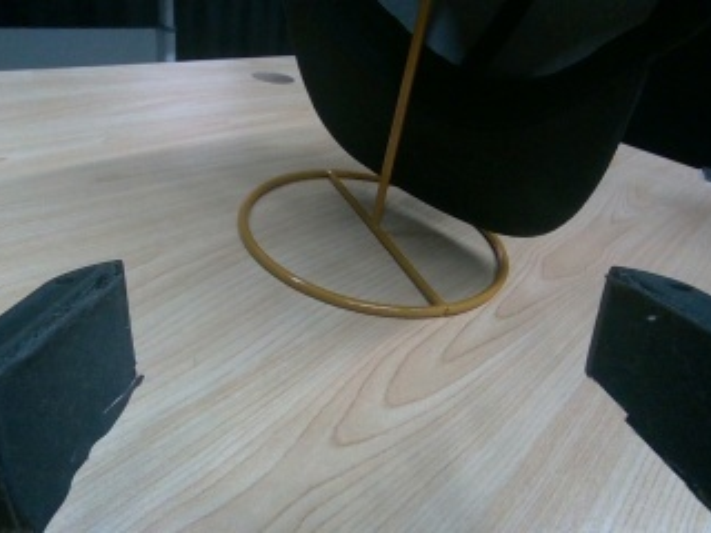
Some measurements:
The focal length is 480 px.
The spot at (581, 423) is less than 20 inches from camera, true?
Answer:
yes
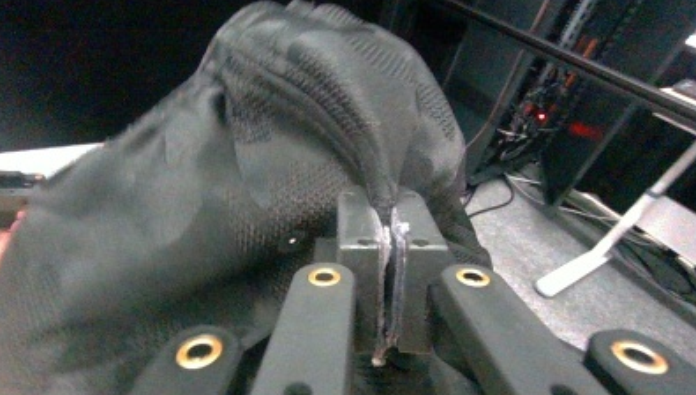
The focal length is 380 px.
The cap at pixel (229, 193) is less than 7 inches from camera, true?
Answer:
yes
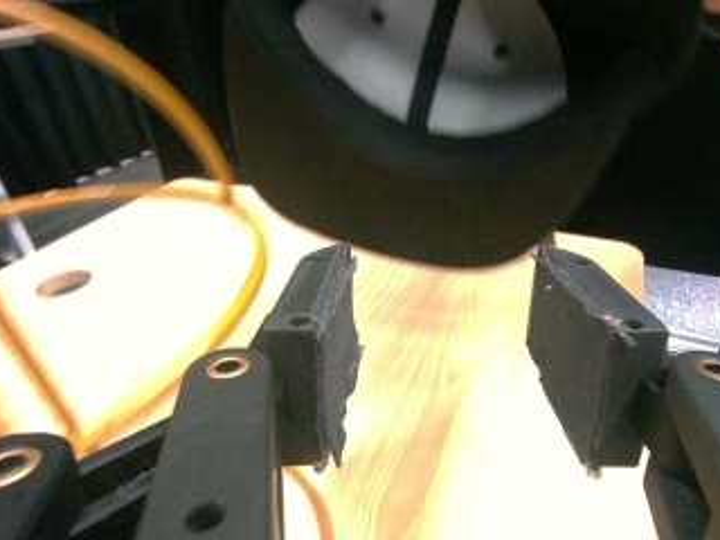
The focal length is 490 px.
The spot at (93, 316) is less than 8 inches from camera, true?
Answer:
no
